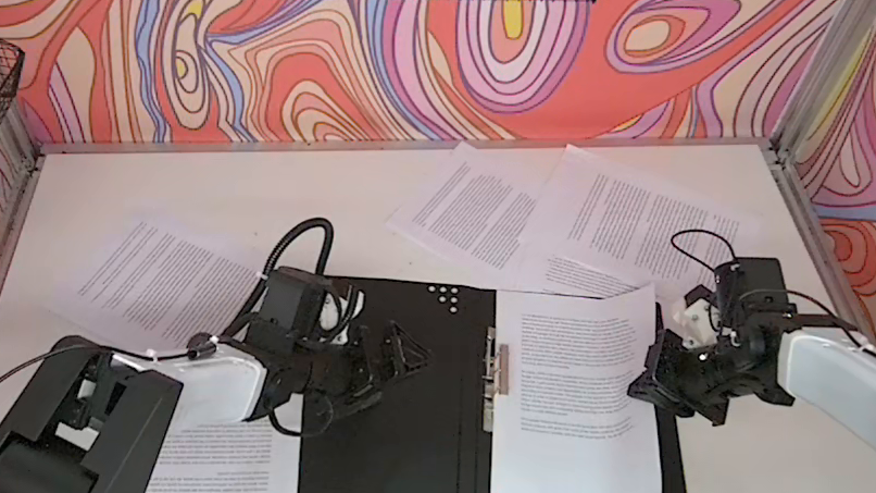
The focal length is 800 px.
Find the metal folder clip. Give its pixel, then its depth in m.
(497, 370), 0.978 m
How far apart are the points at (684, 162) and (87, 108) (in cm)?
93.1
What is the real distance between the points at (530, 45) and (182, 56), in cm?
50.4
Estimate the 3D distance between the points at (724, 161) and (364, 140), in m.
0.567
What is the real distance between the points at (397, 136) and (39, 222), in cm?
55.4
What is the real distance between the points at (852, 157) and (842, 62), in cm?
13.7
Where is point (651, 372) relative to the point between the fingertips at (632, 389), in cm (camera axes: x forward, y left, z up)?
-10.3, 1.3, 3.8
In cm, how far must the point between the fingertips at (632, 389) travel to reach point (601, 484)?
11.8
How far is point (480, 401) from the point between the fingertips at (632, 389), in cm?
17.7
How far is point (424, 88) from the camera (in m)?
1.212
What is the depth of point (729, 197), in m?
1.189
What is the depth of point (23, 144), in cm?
123.0
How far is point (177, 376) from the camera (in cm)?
52.9
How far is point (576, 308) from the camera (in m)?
1.040
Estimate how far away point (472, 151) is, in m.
1.247
